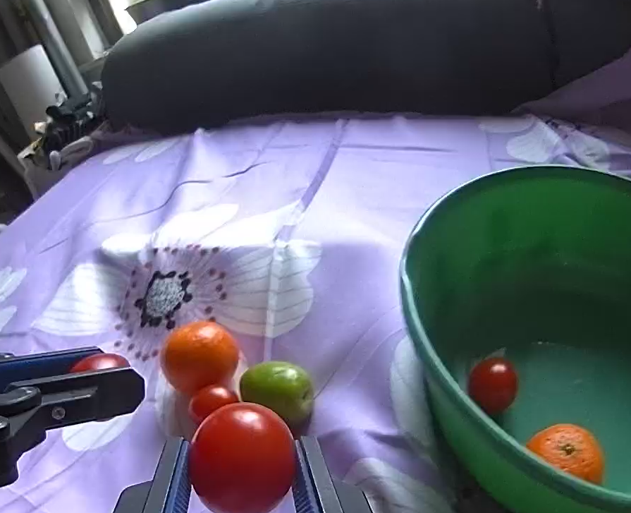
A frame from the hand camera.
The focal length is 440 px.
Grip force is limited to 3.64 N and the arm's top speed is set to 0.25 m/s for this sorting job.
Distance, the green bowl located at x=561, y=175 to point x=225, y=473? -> About 0.246 meters
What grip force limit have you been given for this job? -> The grip force limit is 3.64 N.
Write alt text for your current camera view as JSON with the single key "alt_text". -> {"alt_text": "A gripper holding a red fruit above a purple floral cloth, with more fruit nearby and a green container on the right."}
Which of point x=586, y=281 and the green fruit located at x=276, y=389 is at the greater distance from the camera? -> Point x=586, y=281
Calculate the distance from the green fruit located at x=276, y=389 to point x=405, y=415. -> About 0.067 meters
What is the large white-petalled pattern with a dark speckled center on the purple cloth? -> It is a printed flower design on the fabric.
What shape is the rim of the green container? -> Round
